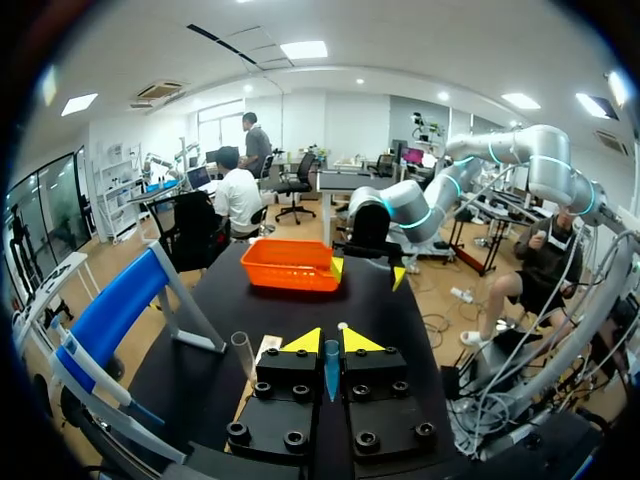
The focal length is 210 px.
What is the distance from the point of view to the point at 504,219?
147.8 cm

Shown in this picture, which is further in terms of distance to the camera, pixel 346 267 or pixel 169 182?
pixel 169 182

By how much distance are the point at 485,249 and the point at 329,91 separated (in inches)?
181.08

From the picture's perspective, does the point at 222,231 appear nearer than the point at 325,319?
No

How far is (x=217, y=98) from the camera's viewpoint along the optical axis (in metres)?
3.51

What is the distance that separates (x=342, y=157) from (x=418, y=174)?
183.4cm

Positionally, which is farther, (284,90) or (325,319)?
(284,90)

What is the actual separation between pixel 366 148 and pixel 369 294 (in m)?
4.85

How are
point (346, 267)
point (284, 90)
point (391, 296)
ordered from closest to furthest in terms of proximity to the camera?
1. point (391, 296)
2. point (346, 267)
3. point (284, 90)

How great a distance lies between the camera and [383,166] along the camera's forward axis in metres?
4.40

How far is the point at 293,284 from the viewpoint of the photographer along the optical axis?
0.60 metres

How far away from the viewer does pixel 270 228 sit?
9.016 feet

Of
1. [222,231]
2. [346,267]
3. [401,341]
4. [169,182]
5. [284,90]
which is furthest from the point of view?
[284,90]

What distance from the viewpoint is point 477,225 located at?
340.5cm

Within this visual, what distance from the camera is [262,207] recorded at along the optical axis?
6.017 feet

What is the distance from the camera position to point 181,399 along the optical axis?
26.7 centimetres

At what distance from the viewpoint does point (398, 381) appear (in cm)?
6.9

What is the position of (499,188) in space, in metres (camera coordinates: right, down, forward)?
(3.608, -1.322, 3.330)

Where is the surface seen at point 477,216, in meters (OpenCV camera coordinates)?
(3.065, -0.707, 3.627)

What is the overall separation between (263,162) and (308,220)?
109.6 cm

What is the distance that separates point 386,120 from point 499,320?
475.5 centimetres

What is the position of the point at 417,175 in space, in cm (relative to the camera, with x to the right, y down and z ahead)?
(184.1, -158.5, 403.7)

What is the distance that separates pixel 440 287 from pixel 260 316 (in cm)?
179.5
